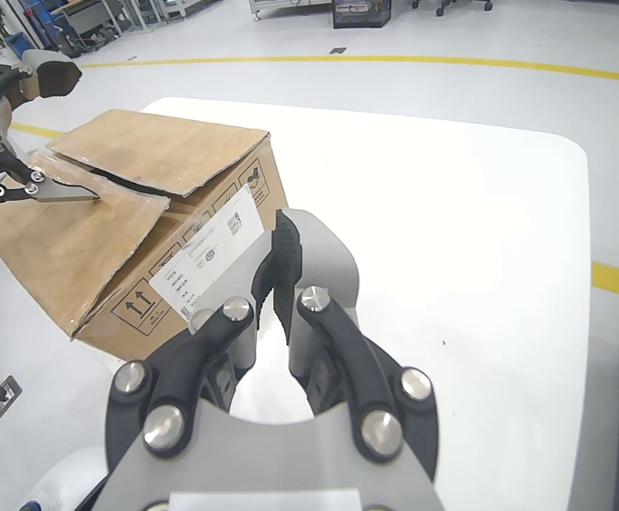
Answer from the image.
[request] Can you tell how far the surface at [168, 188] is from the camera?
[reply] 233 millimeters.
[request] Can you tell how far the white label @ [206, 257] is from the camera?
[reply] 266 millimeters.
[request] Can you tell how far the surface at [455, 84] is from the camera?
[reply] 1696 millimeters.
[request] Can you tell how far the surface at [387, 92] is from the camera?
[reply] 1749 millimeters.
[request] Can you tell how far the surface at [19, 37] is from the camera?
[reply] 4131 millimeters.
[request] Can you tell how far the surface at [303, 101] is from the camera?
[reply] 1849 millimeters.
